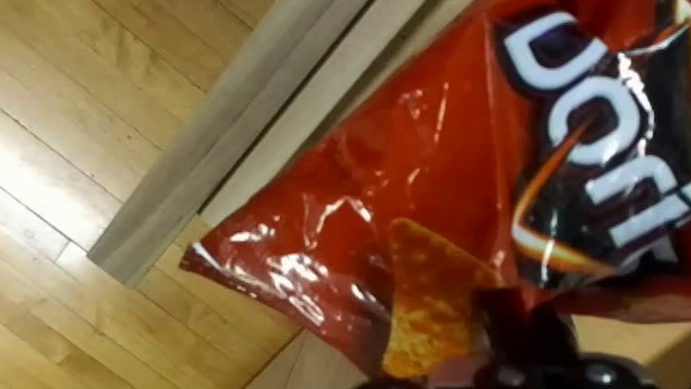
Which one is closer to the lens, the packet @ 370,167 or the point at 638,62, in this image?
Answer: point at 638,62
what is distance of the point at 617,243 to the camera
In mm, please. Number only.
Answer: 143
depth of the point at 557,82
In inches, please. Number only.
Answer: 5.7
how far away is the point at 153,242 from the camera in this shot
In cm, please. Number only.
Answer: 27.5
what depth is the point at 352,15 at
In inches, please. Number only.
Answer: 9.4
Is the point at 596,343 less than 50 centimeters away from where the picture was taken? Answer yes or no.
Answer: Yes
